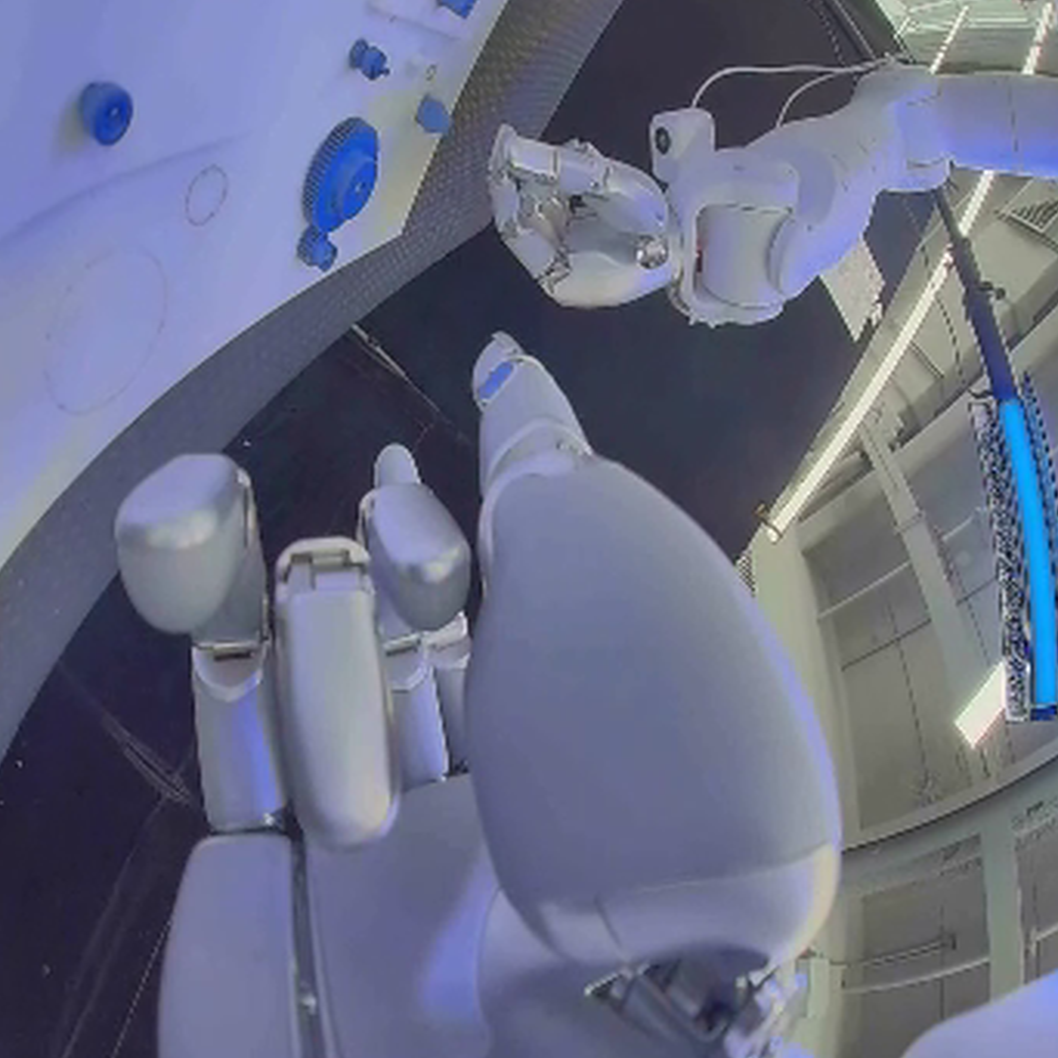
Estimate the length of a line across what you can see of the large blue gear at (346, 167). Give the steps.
True size ≈ 5.8 cm
Edge pixels: (316, 228), (367, 126)
Size in pixels = √((367 - 316)² + (228 - 126)²) = 114 px
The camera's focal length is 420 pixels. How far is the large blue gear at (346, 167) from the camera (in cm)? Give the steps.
Depth = focal length · true size / size in pixels = 420 · 5.8 / 114 = 21.4 cm
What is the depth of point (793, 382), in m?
1.047
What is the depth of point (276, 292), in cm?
23.3
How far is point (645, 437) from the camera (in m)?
1.108
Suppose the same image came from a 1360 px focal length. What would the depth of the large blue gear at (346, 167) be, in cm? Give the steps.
Depth = focal length · true size / size in pixels = 1360 · 5.8 / 114 = 69.2 cm
